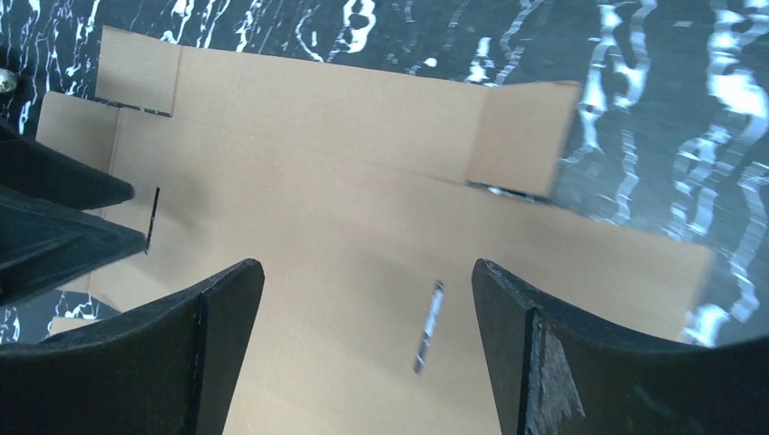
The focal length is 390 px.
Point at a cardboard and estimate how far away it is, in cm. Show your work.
Position in the image: (308, 160)
Edge pixels: (153, 235), (700, 288)
Size in pixels = √((700 - 153)² + (288 - 235)²) = 550 px
Physical size ≈ 38.2 cm
Distance = focal length · physical size / size in pixels = 390 · 38.2 / 550 = 27.1 cm
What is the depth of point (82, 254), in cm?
23.2
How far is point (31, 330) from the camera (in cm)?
40.6
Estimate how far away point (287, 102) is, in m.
0.284
